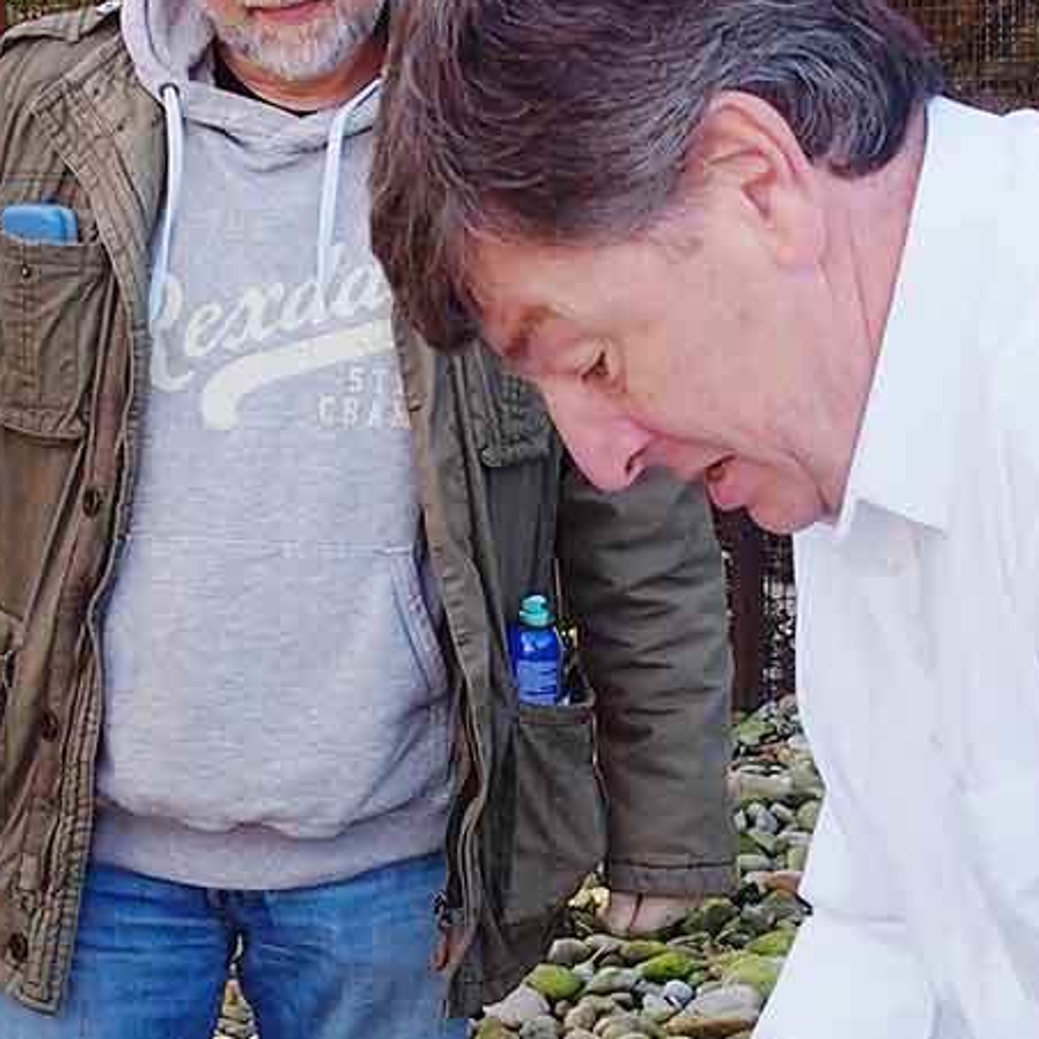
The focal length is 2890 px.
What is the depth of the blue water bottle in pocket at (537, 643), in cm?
267.2
